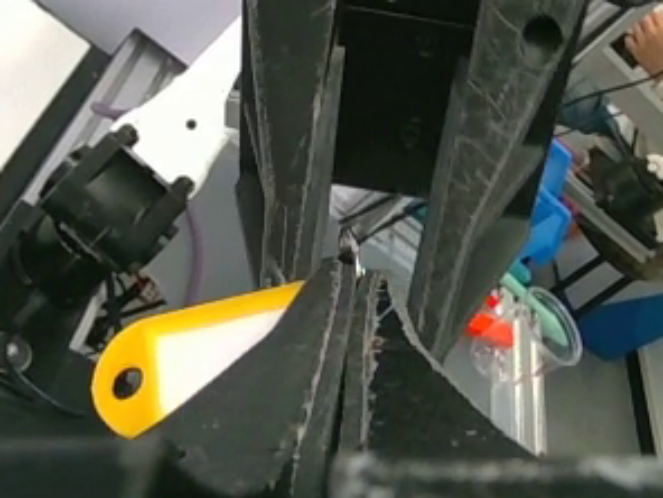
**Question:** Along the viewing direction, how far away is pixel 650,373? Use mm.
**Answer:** About 2762 millimetres.

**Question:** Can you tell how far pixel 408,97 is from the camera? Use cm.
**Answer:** About 20 centimetres.

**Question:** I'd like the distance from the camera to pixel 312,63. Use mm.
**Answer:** About 165 millimetres.

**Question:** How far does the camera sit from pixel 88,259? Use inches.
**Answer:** About 24 inches.

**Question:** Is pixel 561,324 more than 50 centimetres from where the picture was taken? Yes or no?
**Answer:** Yes.

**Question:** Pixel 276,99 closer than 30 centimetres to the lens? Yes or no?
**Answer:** Yes.

